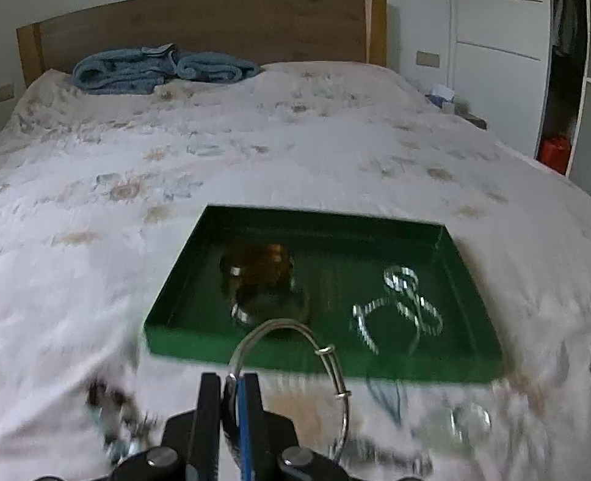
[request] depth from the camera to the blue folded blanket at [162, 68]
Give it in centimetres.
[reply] 129.7 centimeters
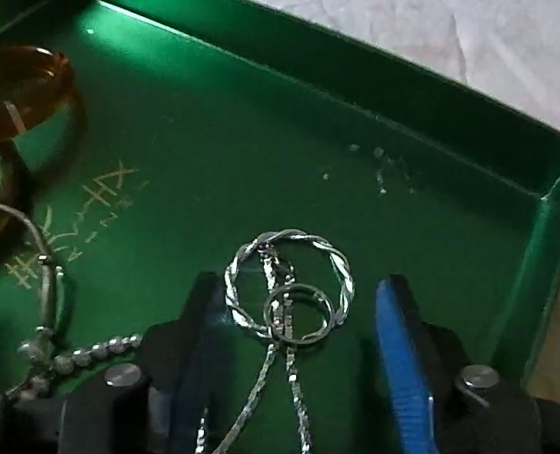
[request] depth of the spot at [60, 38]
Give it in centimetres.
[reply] 22.1 centimeters
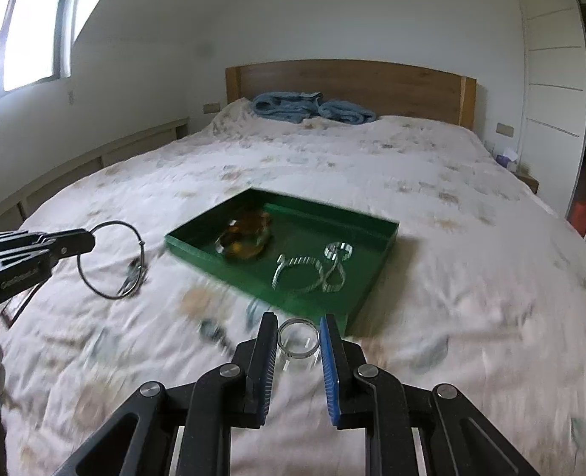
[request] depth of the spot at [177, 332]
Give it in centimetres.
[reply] 25.6 centimeters
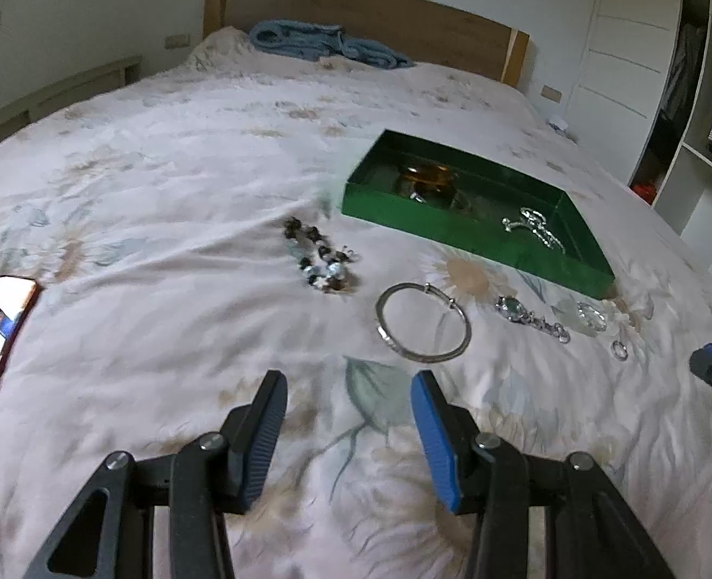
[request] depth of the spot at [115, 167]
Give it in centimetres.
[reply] 32.9 centimeters
